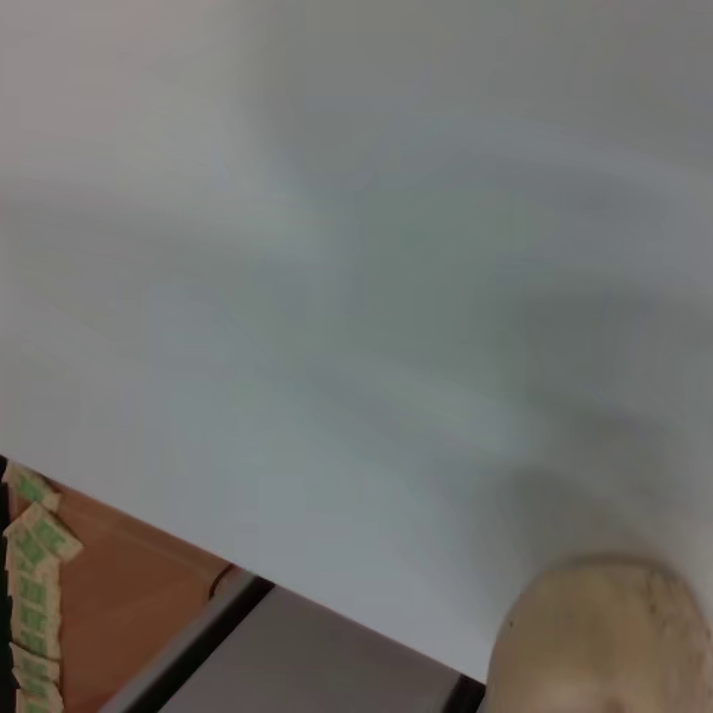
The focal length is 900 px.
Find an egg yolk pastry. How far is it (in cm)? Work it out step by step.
Pixel: (606, 643)
Edges: (498, 633), (712, 633)
Apparent size = 712 - 498 = 214 px
Physical size ≈ 5.1 cm
Depth = focal length · physical size / apparent size = 900 · 5.1 / 214 = 21.4 cm
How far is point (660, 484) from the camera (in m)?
0.225
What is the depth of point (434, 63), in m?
0.209
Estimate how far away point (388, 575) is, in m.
0.274
